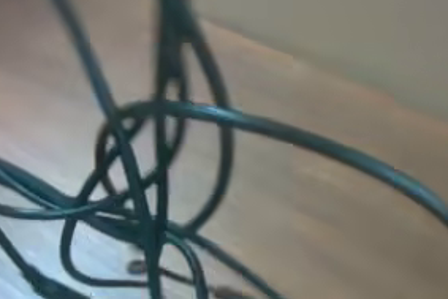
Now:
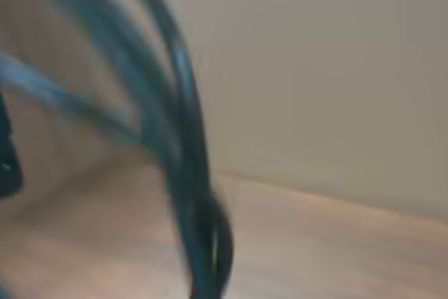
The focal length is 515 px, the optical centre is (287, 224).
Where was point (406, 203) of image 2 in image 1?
[328, 59]
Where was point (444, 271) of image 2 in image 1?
[354, 138]
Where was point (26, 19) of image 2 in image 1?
out of view
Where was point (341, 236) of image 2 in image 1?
[252, 83]
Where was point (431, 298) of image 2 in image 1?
[336, 164]
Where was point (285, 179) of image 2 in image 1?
[199, 8]
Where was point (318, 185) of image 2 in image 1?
[236, 22]
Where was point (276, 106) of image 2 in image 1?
out of view
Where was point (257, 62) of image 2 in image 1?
out of view
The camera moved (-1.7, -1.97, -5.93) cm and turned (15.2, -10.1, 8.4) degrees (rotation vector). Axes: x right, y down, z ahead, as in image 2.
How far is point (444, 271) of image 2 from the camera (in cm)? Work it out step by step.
Same point in image 1: (354, 138)
Lens distortion: small
With the camera's turn undone = (354, 138) rotated by (-15.2, 10.1, -8.4) degrees = (445, 259)
Shift in y = 259 - 271 = -12 px
Pixels from centre = 259 - 224 = 35 px
Depth = (focal length × move down - pixels from centre × move ahead) / shift = (515 × (-1.97) - 35 × (-5.93)) / (-12) = (-1014.55 - (-207.55)) / (-12) = -807 / (-12) = 67.2 cm
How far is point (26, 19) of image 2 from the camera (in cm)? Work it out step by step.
Same point in image 1: out of view, so can't triangulate
Depth ≈ 93.1 cm
